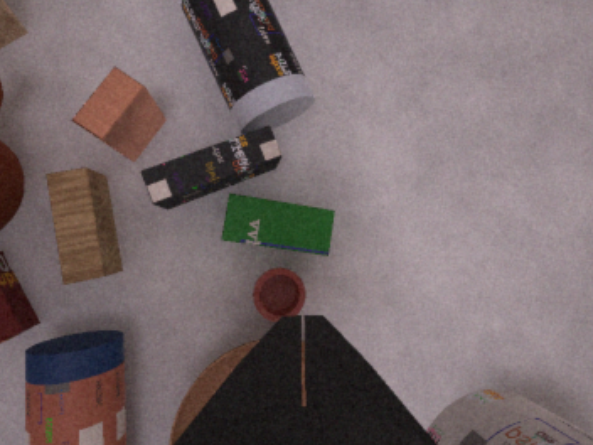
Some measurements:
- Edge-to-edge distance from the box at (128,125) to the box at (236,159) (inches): 0.8
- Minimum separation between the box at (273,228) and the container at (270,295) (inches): 0.5
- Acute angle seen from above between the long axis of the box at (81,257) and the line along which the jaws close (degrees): 79
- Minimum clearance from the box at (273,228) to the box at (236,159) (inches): 0.3
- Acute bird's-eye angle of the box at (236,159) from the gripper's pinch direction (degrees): 22
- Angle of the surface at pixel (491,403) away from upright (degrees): 1
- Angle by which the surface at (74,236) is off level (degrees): 0
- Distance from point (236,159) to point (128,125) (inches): 2.5
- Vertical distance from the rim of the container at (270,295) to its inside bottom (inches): 0.6
